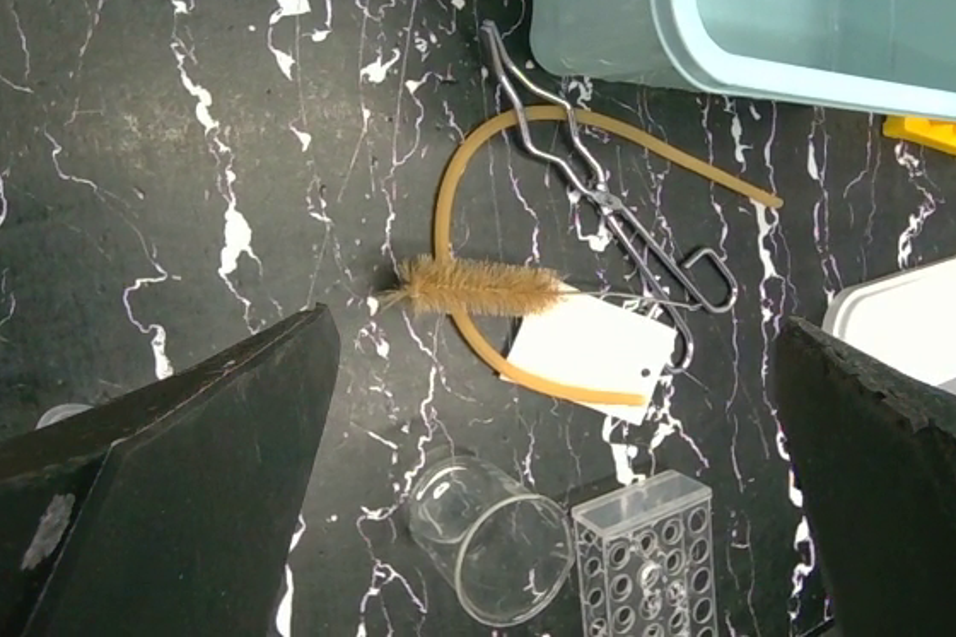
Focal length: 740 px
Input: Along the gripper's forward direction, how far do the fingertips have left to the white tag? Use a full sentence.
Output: The forward distance from the fingertips along the approach axis to the white tag is 0.133 m.
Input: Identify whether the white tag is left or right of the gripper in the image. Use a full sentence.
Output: Aligning the TCP with the white tag requires a shift to the right.
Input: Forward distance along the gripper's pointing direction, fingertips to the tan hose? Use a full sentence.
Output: Looking down the gripper's axis, the fingertips are behind the tan hose by 0.212 m.
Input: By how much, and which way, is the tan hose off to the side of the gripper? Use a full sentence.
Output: The horizontal offset in the image from the tool tip to the tan hose is 0.008 m left.
